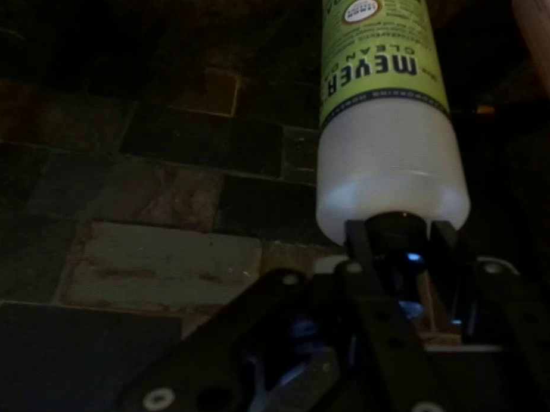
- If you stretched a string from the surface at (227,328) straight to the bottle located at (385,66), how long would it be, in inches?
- 5.0in
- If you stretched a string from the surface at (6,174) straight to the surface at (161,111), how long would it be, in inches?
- 3.8in
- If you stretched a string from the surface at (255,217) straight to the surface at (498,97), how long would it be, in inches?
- 8.8in
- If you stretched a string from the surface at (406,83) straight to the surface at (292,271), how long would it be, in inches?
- 3.8in
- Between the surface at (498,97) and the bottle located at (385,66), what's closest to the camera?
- the bottle located at (385,66)
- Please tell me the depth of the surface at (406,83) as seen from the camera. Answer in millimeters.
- 172mm
